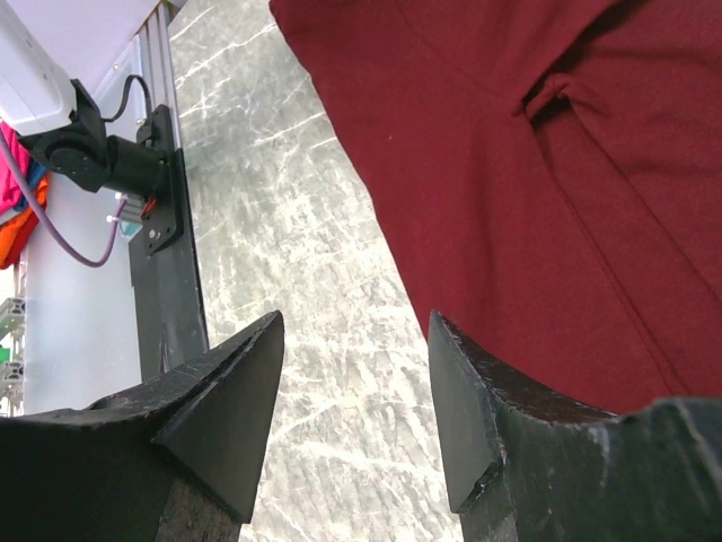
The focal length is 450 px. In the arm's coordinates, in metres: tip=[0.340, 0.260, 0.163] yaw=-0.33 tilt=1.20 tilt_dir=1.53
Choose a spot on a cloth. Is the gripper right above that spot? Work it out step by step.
Cloth: at (533, 143)
Spot straight below the gripper: (504, 345)
Offset right in the picture ≈ 0.027 m
Offset up in the picture ≈ 0.119 m
Picture right, in the arm's axes = (cos(yaw), sin(yaw)) = (cos(-0.33), sin(-0.33)) = (0.946, -0.324)
Picture up, in the arm's axes = (-sin(yaw), cos(yaw)) = (0.324, 0.946)
Move = offset right × picture right + offset up × picture up = 0.027 × (0.946, -0.324) + 0.119 × (0.324, 0.946) = (0.064, 0.104) m
Target = tip + move = (0.340, 0.260) + (0.064, 0.104) = (0.404, 0.364) m
Length of the move = √(0.064² + 0.104²) = 0.122 m
Lined up (within 0.02 m)? 0.122 ≥ 0.02, so no
